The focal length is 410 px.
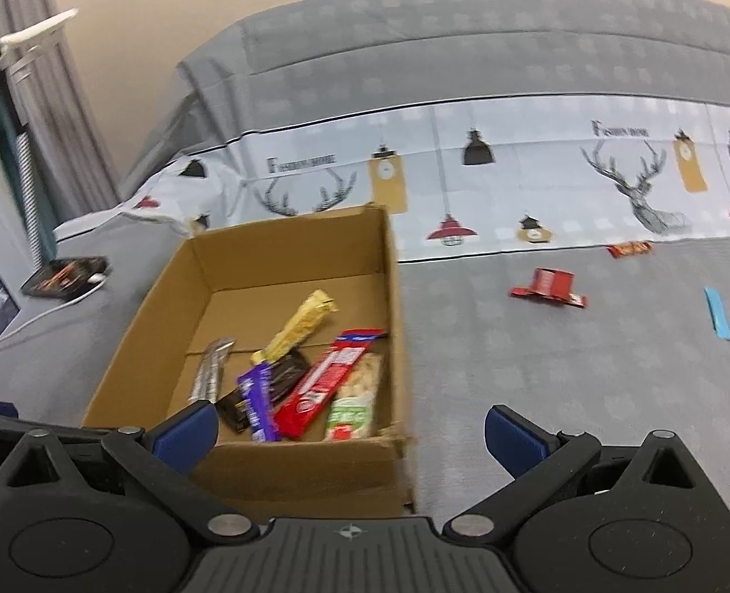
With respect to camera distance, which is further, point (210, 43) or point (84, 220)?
point (210, 43)

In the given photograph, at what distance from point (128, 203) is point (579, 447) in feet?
2.517

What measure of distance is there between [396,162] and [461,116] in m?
0.148

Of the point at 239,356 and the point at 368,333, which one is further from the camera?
the point at 239,356

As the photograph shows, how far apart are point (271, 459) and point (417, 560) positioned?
0.246m

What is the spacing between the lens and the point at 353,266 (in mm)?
571

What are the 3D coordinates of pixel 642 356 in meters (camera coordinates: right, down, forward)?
(0.324, 0.067, 0.400)

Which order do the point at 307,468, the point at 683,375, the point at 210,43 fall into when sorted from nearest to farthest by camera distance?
the point at 307,468
the point at 683,375
the point at 210,43

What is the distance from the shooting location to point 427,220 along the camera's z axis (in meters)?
0.694

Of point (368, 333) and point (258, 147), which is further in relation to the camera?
point (258, 147)

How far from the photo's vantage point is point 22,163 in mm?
618

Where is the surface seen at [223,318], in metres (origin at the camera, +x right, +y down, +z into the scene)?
(-0.194, 0.030, 0.544)

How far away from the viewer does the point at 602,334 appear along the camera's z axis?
1.450 ft

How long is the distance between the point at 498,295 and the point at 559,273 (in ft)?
0.318

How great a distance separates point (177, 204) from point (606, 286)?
0.663 metres

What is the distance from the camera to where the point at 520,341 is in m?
0.464

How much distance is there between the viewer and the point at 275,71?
68.9 centimetres

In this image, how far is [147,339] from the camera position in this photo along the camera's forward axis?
41.9 centimetres

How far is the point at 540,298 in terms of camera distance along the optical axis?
20.22 inches

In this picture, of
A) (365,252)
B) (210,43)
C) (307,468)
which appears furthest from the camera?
(210,43)

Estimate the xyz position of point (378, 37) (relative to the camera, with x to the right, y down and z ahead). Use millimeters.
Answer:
(28, -473, 649)

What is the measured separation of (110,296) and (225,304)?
0.573ft

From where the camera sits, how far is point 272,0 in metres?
0.728
